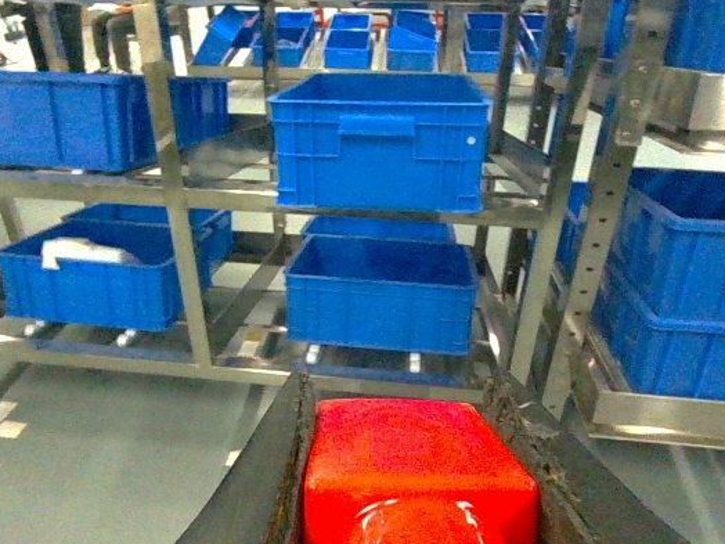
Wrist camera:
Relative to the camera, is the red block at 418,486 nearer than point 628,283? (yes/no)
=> yes
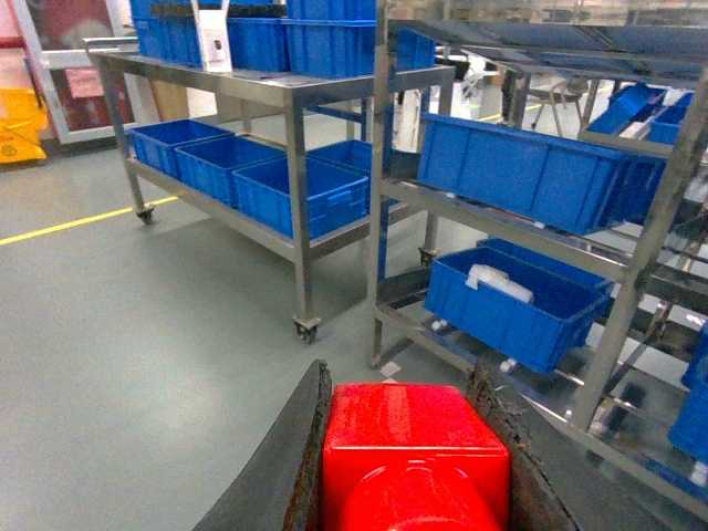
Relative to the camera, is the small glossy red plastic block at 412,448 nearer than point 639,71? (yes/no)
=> yes
